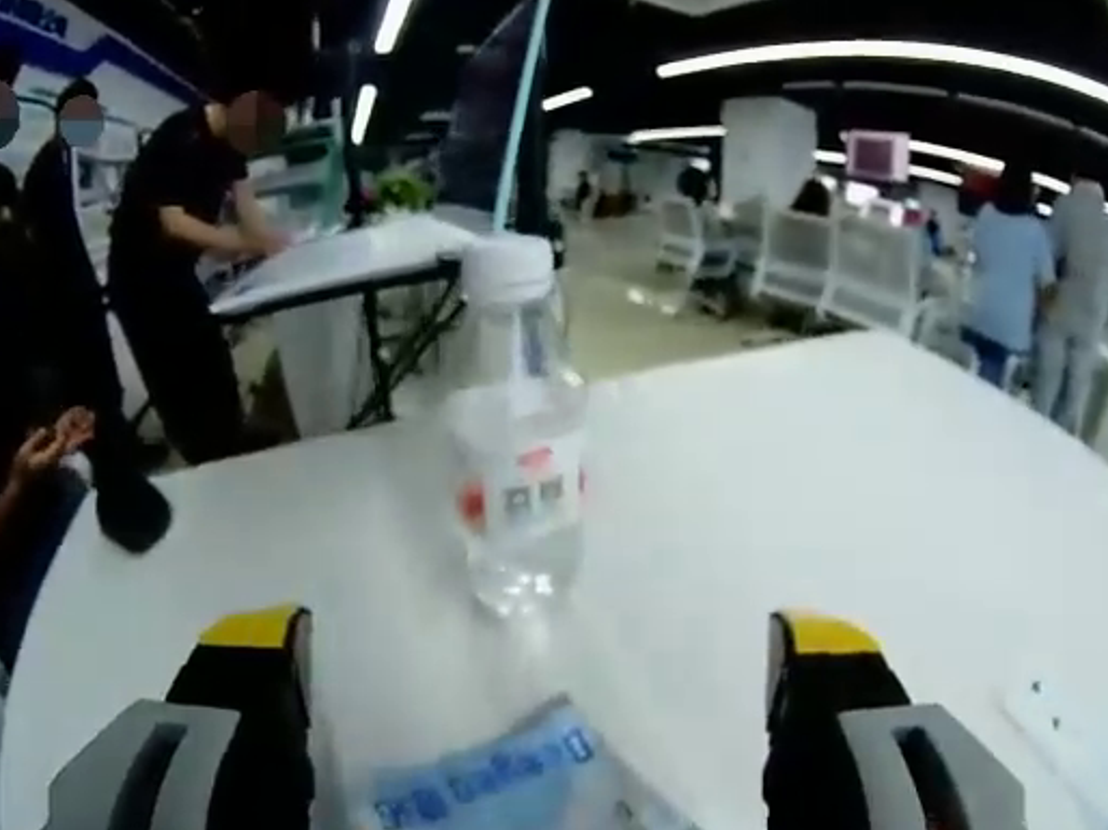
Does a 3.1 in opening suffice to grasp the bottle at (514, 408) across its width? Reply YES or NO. YES
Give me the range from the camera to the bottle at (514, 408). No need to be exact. 0.16 m or so.
